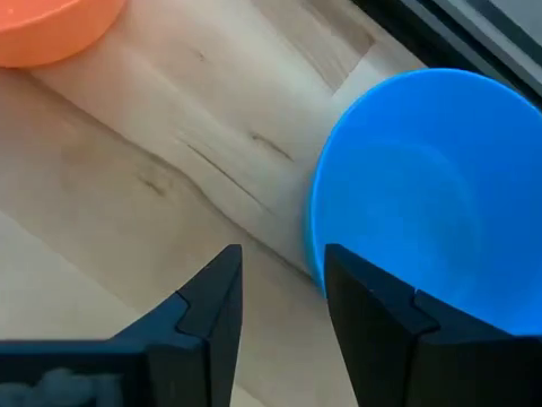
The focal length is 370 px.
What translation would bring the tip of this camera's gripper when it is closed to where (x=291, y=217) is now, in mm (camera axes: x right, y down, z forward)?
(3, -11, 60)

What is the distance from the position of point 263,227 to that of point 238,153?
3.6 centimetres

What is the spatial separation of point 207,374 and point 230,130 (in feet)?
0.415

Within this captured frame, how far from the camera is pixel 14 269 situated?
0.140 meters

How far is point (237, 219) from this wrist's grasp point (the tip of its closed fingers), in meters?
0.059

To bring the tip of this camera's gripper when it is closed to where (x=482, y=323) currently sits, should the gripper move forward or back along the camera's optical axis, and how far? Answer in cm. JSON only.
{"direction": "back", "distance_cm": 4.4}

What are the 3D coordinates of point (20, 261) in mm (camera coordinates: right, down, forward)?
(-99, 23, 141)

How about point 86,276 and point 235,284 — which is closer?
point 235,284

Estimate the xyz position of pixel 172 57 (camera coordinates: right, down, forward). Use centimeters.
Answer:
(-4.5, -6.7, 16.6)

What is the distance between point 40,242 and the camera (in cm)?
14.3

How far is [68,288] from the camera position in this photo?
144mm

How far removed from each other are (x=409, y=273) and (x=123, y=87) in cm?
15.7

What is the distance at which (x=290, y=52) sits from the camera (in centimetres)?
18.0

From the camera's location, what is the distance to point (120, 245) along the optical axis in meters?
0.150

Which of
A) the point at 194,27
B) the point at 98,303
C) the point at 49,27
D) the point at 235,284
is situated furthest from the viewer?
the point at 194,27

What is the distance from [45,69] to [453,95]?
0.557 ft

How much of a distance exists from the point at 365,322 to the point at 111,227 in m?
0.113

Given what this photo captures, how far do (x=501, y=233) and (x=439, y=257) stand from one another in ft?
0.093

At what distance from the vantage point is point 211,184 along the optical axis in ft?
0.533

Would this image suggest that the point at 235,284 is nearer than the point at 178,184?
Yes

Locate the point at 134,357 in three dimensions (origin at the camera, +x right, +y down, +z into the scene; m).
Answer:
(-0.012, 0.014, 0.033)

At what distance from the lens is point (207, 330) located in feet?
0.196

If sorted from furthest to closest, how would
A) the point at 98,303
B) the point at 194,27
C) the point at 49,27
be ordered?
the point at 194,27 > the point at 98,303 > the point at 49,27

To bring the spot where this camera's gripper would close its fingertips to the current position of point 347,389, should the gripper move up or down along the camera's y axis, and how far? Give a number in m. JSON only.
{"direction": "down", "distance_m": 0.065}

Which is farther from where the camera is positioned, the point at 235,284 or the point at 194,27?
the point at 194,27

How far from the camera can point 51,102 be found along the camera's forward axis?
15.1cm

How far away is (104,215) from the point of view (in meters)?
0.150
